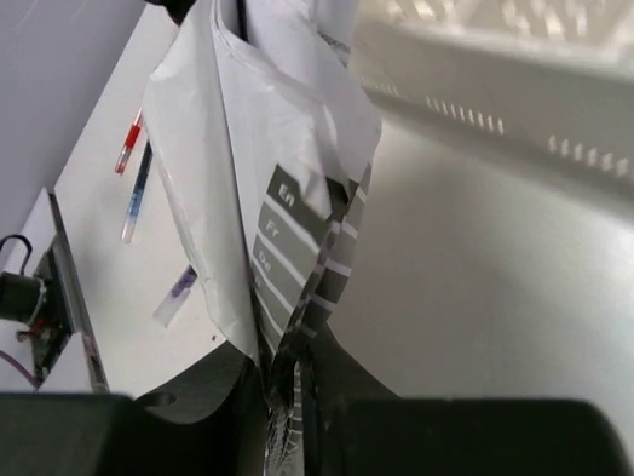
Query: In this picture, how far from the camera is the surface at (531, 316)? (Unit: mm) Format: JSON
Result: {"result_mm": 208}
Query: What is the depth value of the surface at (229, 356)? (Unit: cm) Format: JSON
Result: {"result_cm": 9.7}
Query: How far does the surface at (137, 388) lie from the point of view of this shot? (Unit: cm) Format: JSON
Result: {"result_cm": 42.2}
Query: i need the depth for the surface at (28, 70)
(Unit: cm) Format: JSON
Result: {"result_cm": 77.6}
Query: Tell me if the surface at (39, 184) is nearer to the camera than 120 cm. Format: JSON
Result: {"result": true}
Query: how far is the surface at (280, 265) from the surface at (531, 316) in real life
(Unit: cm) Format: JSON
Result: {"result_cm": 16.6}
